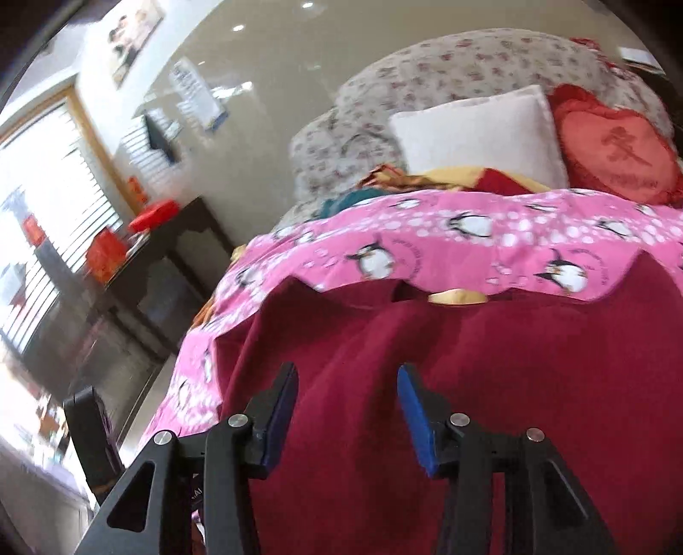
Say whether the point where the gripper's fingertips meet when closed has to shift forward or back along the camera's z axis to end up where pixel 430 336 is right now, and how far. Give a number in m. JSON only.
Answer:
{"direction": "forward", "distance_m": 0.027}

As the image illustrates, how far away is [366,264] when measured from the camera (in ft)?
0.824

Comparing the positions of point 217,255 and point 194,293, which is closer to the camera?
point 217,255

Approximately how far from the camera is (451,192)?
12.90 inches

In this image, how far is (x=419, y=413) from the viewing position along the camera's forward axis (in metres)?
0.082

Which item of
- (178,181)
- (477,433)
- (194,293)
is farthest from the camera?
(194,293)

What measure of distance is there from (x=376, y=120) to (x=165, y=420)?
2.692 ft

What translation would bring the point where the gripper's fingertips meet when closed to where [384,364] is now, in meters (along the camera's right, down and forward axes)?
(0.024, 0.000, 0.021)

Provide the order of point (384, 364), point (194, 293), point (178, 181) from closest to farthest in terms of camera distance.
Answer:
point (384, 364) < point (178, 181) < point (194, 293)

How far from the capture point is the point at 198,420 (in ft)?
0.845

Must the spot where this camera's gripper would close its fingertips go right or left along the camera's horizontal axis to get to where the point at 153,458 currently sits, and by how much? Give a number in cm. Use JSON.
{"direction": "left", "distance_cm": 5.8}

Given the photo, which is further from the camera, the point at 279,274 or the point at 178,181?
the point at 178,181

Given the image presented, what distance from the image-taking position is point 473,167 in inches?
16.97

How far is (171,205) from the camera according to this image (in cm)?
145.9

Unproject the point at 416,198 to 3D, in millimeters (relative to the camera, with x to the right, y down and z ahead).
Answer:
(105, -146, 344)

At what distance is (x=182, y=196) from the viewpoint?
4.773ft

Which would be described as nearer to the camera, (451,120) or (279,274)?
(279,274)

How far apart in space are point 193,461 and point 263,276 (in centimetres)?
39.0

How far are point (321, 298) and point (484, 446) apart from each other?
165 mm

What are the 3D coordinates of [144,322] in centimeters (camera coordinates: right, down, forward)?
(-105.6, 11.1, 111.0)

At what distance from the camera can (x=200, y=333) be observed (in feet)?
1.210

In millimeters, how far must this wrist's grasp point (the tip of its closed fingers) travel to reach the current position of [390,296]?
97

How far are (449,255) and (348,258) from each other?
0.100m

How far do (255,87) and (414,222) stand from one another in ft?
3.716

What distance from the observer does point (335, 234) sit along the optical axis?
12.17 inches

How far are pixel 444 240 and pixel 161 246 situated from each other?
1.522 metres

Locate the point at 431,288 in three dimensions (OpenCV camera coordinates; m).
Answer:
(0.077, -0.011, 0.220)
